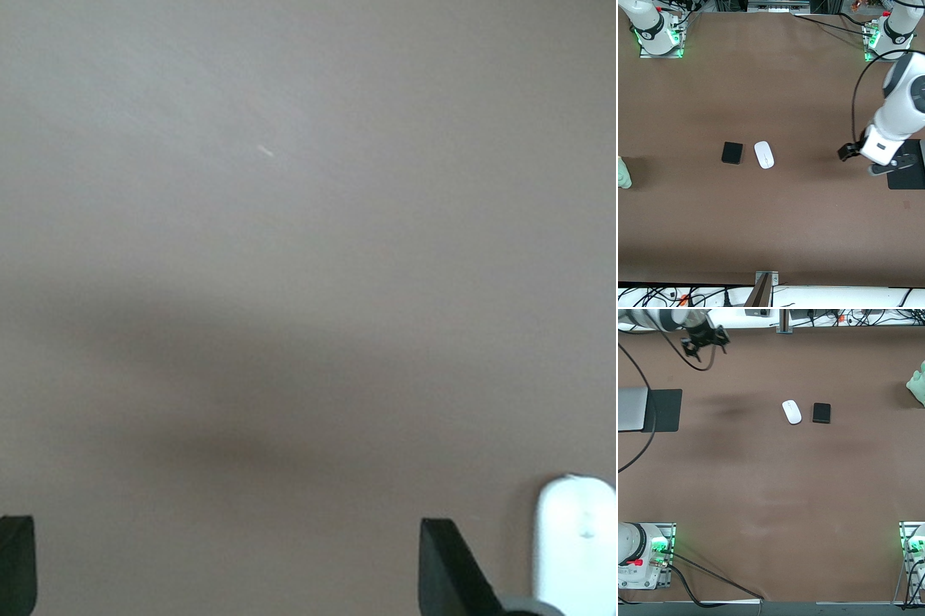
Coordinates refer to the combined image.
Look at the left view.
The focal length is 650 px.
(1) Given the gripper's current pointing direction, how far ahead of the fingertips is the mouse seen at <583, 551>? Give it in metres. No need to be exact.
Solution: 0.25 metres
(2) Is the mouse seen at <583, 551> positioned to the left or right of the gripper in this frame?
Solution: right
